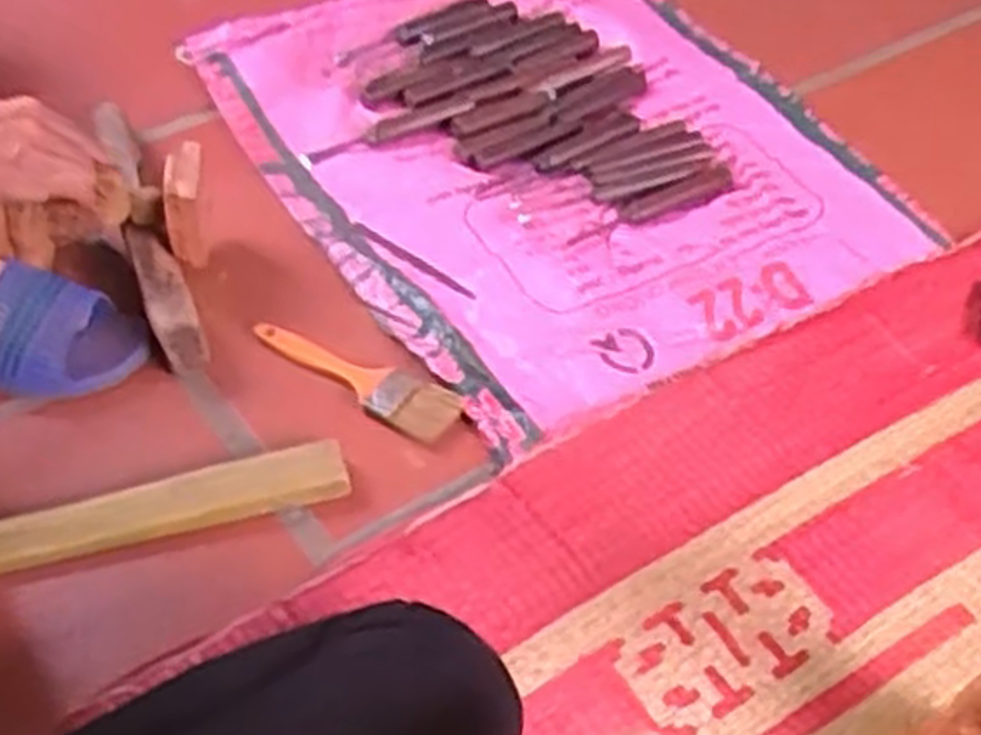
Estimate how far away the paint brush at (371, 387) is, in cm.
86.2
